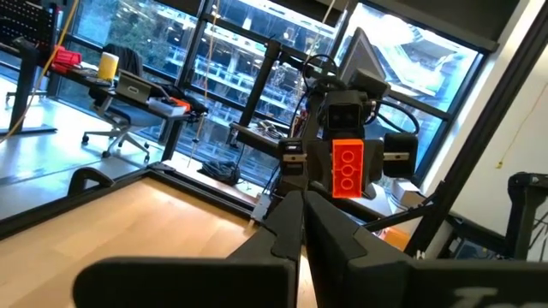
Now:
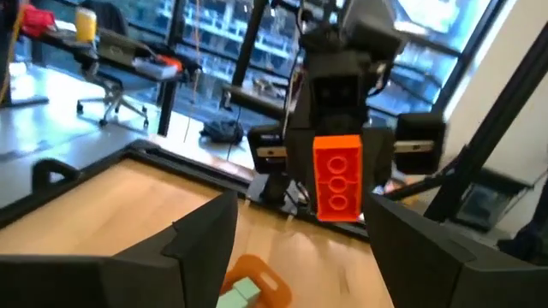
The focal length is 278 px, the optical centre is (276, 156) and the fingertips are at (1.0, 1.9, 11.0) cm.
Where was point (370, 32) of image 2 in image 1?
[367, 78]
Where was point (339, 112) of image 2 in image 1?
[344, 130]
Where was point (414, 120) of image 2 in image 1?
[397, 136]
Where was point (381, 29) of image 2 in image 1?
[375, 78]
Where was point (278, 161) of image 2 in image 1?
[297, 166]
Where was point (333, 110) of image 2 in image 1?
[340, 129]
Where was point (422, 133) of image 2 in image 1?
[401, 146]
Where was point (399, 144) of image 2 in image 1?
[386, 154]
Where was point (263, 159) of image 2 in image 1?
[285, 164]
